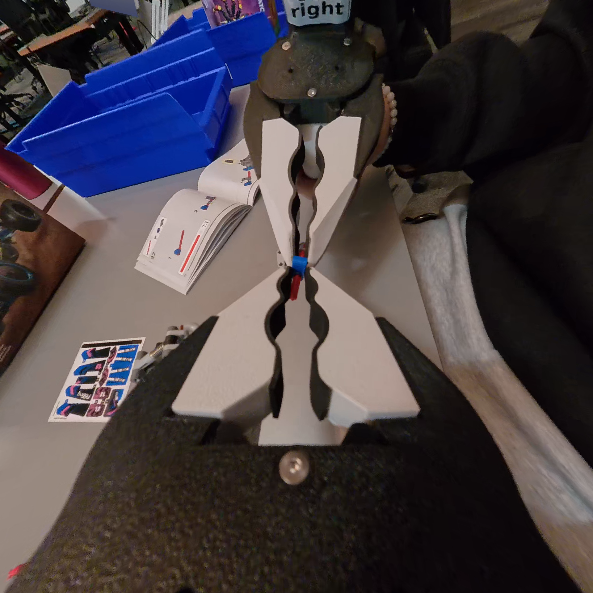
Estimate how far from the lens the point at (31, 362) is. [m]
=> Approx. 0.29m
Depth estimate for the point at (591, 145), please. [m]
=> Approx. 0.15m
What's the range from the camera to the point at (27, 33), in m?
=> Approx. 2.31m
Can you tell if the point at (278, 73) is closer to the camera than the point at (60, 162)? Yes or no?
=> Yes
Camera distance of the point at (116, 575), in m?
=> Approx. 0.04m
Tell me how far it is between the point at (278, 73) and the point at (539, 314). [m]
=> Approx. 0.25m
How long would a straight line from the point at (31, 362) to the point at (27, 33) be, in m?
=> Approx. 3.90m
Could you work out the distance between the point at (60, 162) and the point at (591, 145), in m?
=> Approx. 0.60m
